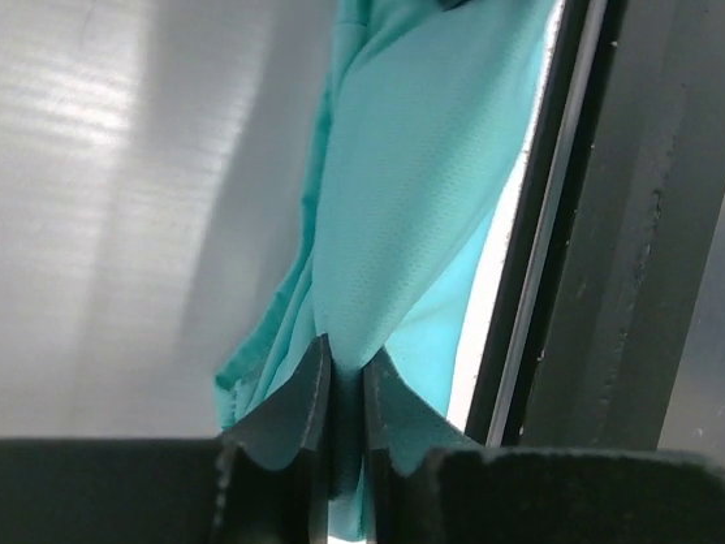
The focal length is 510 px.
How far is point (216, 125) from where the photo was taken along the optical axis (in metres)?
0.147

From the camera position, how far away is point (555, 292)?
24.6cm

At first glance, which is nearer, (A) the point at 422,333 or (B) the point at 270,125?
(B) the point at 270,125

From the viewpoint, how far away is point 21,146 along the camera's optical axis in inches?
4.81

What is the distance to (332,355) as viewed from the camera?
0.122 meters

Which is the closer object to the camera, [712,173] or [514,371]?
[514,371]

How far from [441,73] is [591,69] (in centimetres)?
13.5

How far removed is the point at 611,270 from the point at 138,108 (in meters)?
0.231

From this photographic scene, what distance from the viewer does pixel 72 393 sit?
139 millimetres

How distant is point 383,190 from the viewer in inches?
5.11

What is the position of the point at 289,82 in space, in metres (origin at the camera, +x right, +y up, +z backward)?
(-0.022, 0.057, -0.156)

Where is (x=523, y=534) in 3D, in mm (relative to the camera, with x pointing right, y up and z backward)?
(10, -15, -30)

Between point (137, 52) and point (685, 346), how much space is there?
1.134ft

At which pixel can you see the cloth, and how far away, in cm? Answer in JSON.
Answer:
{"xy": [418, 164], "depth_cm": 12.8}

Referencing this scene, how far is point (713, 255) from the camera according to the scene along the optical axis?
1.057 feet

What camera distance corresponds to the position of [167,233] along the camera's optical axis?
0.476 ft

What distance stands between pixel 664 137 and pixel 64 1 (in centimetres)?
26.8

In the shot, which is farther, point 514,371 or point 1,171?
point 514,371
